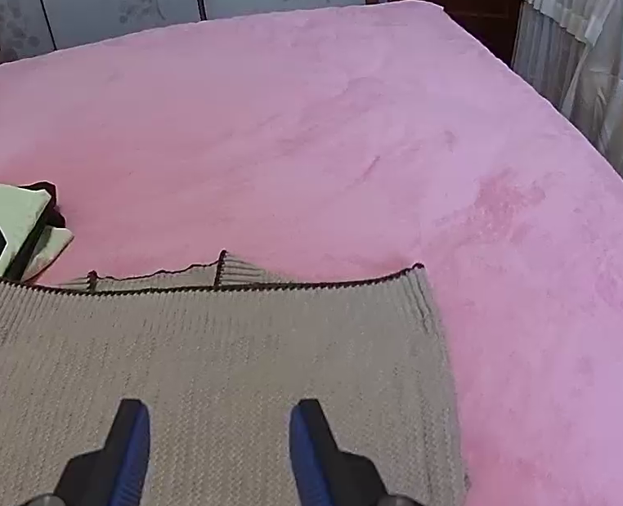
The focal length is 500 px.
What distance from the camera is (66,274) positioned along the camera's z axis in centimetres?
55.0

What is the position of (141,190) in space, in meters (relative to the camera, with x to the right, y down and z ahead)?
(-0.235, -0.089, 0.675)

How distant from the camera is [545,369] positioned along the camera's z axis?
41.2 cm

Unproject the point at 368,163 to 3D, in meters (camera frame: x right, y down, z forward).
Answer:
(0.080, -0.122, 0.687)

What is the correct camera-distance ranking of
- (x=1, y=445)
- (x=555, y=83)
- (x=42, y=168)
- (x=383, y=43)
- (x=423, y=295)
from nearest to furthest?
(x=1, y=445) < (x=423, y=295) < (x=42, y=168) < (x=383, y=43) < (x=555, y=83)

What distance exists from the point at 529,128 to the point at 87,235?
26.58 inches

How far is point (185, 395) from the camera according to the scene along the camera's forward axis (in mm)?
406

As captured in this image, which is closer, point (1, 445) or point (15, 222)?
point (1, 445)

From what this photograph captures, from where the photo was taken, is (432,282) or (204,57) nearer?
(432,282)

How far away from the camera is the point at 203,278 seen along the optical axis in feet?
1.68

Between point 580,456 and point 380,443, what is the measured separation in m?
0.17

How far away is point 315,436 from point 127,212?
1.930ft

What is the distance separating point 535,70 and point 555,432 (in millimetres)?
1666

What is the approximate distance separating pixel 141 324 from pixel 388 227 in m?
0.29

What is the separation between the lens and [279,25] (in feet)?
4.20

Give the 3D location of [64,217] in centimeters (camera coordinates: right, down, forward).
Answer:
(-33.3, -5.3, 62.9)

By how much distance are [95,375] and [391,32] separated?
1.06m

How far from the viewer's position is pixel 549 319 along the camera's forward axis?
0.46 m

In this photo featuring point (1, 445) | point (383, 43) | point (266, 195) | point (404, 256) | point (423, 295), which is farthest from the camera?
point (383, 43)

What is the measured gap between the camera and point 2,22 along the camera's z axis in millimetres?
1865

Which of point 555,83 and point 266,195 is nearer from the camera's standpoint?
point 266,195

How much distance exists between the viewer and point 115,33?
1982mm

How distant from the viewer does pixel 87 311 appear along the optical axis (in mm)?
472
